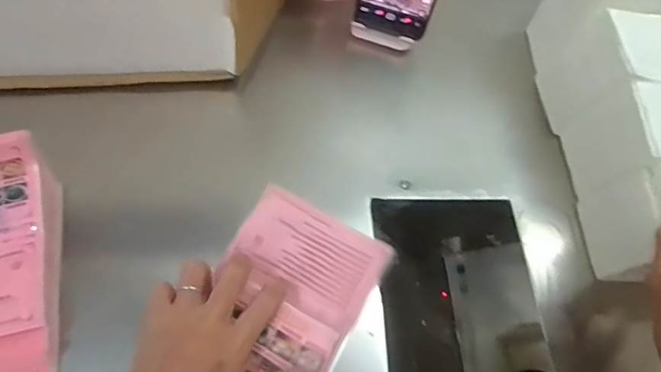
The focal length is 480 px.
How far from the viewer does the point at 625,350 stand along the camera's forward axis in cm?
41.1

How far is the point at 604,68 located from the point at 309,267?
0.943 feet

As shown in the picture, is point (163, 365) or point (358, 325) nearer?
point (163, 365)

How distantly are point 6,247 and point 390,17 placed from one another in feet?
1.348

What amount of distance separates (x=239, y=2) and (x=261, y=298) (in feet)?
0.807

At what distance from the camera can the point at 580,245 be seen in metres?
0.432

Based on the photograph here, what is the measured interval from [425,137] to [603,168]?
0.522 feet

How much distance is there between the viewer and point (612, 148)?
16.25 inches

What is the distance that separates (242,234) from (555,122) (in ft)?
1.015

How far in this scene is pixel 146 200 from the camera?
60.6 cm

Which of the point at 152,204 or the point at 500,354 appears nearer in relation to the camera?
the point at 500,354

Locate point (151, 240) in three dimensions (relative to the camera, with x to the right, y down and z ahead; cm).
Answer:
(-24.6, 7.5, 63.1)

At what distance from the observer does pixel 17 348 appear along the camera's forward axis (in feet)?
1.056

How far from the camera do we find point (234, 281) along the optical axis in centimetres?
34.2

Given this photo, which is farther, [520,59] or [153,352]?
[520,59]

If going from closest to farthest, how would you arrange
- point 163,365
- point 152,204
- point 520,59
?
point 163,365, point 520,59, point 152,204

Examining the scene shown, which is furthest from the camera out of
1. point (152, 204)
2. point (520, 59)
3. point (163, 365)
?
point (152, 204)

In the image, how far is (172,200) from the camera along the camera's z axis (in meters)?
0.625

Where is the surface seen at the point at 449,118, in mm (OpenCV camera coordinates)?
(121, -72, 518)

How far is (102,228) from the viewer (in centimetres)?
59.4

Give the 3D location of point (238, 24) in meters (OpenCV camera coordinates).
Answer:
(-0.084, -0.146, 0.416)

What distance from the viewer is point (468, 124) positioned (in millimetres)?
508

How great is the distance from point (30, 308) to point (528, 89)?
483 mm
